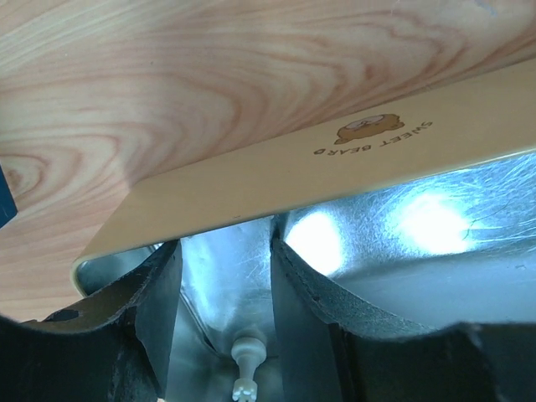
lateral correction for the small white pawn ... Right.
